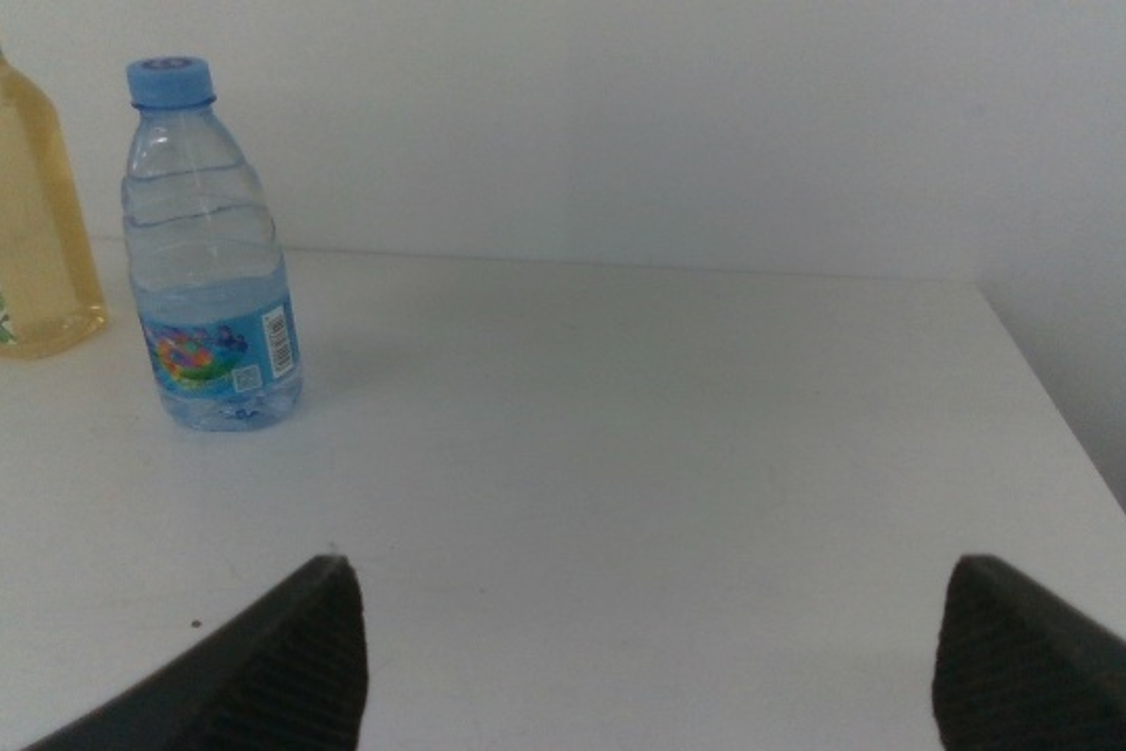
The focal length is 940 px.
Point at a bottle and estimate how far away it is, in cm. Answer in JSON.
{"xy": [201, 240], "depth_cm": 40.0}
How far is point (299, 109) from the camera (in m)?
0.589
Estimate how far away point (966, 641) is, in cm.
11.0
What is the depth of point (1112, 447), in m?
0.680
